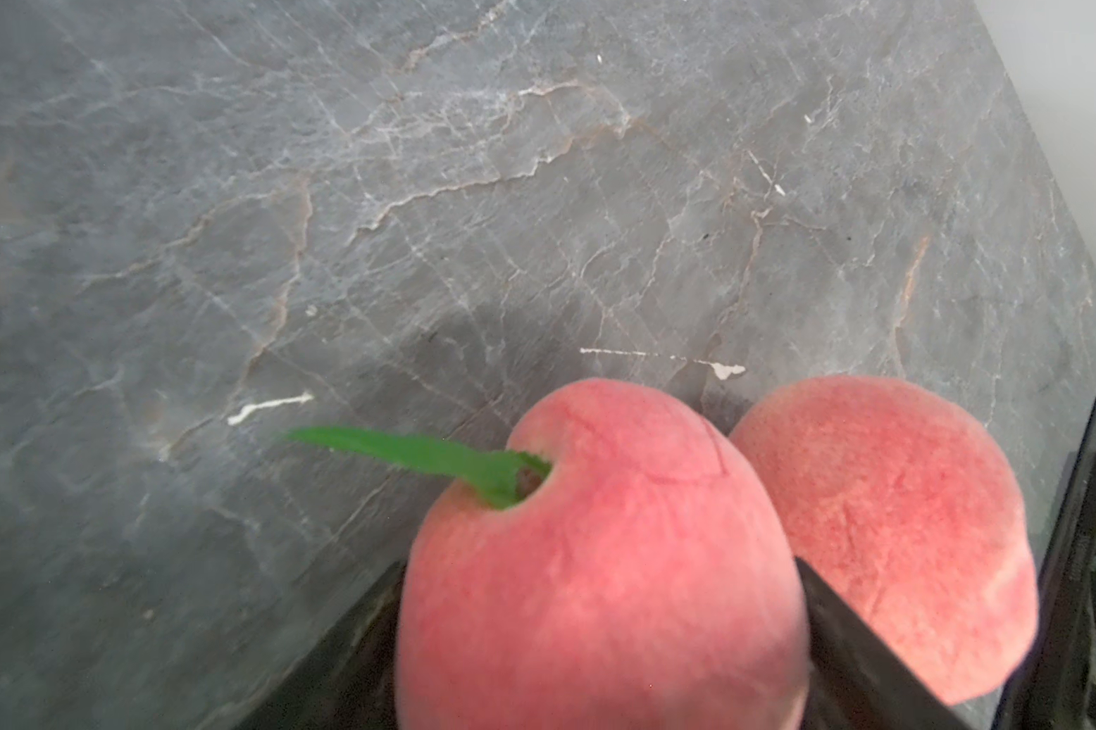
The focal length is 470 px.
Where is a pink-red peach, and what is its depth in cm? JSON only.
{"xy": [605, 605], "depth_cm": 6.2}
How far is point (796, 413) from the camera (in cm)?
12.7
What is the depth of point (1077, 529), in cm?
27.0
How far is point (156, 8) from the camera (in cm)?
10.8
